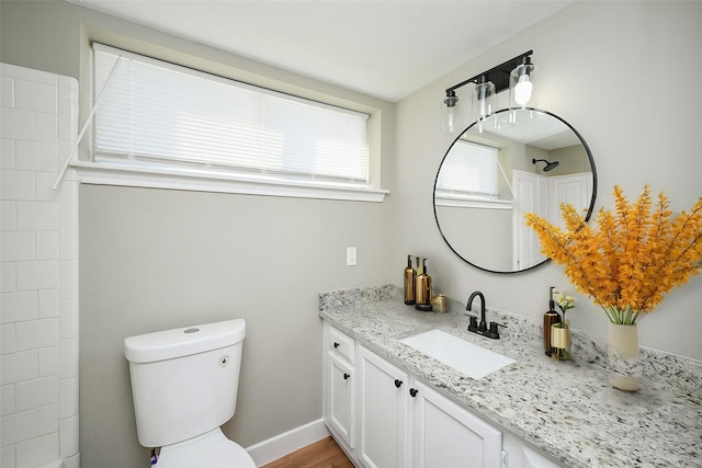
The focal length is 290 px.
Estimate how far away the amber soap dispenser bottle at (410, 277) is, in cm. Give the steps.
Edge pixels: (410, 255), (409, 305)
Actual size ≈ 32.6 cm
Apparent size = √((410 − 409)² + (305 − 255)²) = 50 px
Depth = focal length × actual size ÷ apparent size = 290 × 32.6 ÷ 50 = 189.1 cm
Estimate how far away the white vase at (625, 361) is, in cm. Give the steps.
Edge pixels: (623, 324), (624, 391)
Actual size ≈ 21.9 cm
Apparent size = √((624 − 623)² + (391 − 324)²) = 67 px
Depth = focal length × actual size ÷ apparent size = 290 × 21.9 ÷ 67 = 94.8 cm
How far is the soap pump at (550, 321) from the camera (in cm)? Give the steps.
Edge pixels: (553, 286), (549, 356)
Actual size ≈ 29.1 cm
Apparent size = √((553 − 549)² + (356 − 286)²) = 70 px
Depth = focal length × actual size ÷ apparent size = 290 × 29.1 ÷ 70 = 120.6 cm
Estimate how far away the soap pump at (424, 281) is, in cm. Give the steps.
Edge pixels: (423, 258), (423, 310)
Actual size ≈ 32.7 cm
Apparent size = 310 − 258 = 52 px
Depth = focal length × actual size ÷ apparent size = 290 × 32.7 ÷ 52 = 182.4 cm
